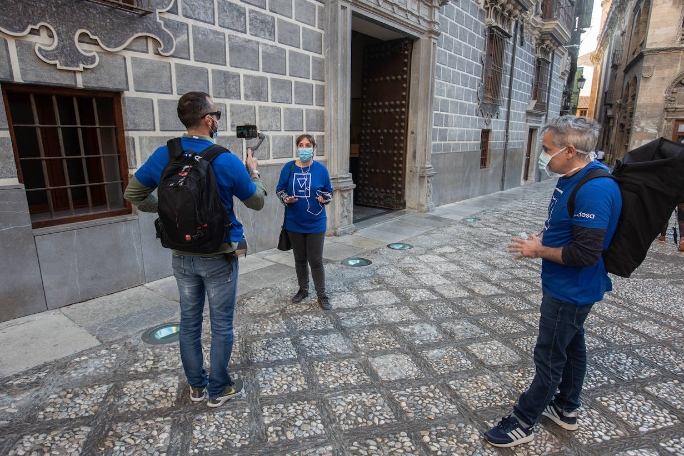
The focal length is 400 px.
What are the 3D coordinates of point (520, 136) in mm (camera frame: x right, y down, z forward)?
(6378, -3241, 14345)

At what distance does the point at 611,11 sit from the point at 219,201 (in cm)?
4811

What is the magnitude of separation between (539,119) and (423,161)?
31.8 feet

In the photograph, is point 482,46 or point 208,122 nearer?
point 208,122

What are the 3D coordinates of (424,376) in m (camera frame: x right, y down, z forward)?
(0.56, 1.01, 2.70)

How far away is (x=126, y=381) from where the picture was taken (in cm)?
256

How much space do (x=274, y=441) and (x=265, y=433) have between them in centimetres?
8

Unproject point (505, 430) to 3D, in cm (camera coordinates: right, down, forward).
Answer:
(87, 108, 210)

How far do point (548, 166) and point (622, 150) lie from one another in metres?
29.9

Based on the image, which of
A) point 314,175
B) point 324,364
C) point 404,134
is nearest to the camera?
point 324,364

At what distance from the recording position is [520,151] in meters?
14.5

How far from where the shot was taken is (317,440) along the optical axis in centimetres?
211

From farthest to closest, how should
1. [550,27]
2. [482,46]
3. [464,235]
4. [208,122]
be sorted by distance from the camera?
[550,27]
[482,46]
[464,235]
[208,122]

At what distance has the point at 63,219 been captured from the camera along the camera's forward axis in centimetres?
371

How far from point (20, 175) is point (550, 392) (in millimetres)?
4210

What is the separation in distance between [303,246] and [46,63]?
265cm

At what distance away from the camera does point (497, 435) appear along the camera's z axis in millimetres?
2096

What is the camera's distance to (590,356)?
9.93 feet

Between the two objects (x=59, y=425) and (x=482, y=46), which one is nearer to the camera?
(x=59, y=425)

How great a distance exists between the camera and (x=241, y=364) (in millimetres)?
2807

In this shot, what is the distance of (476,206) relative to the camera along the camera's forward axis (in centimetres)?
1007

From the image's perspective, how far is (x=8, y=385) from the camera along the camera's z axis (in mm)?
2493

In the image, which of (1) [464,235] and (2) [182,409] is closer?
(2) [182,409]
